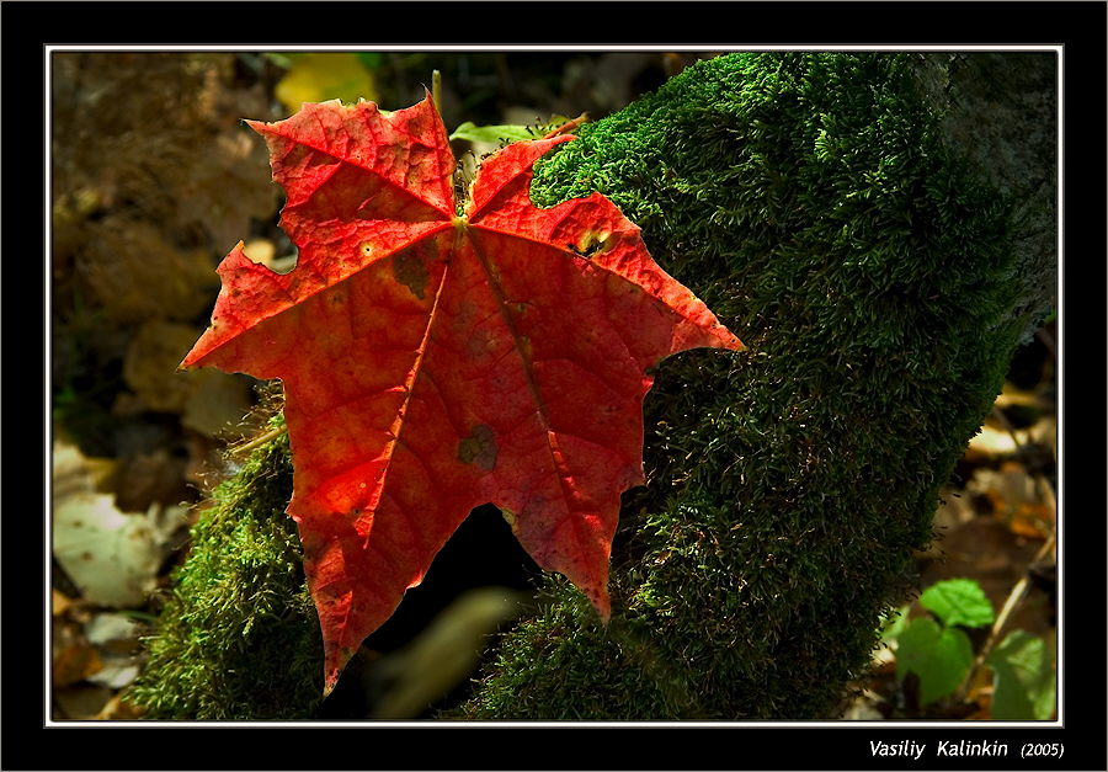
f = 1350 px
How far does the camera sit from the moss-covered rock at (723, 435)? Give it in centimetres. Around 30.7 centimetres.
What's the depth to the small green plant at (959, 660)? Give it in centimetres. Estimated at 38.5 centimetres.
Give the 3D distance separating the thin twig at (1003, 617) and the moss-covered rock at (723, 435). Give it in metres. roughly 0.159 metres
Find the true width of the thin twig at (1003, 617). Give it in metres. 0.004 metres wide.
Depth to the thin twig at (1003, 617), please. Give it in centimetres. Depth: 41.5 centimetres.
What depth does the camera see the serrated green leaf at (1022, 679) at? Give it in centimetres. The depth is 39.4 centimetres.
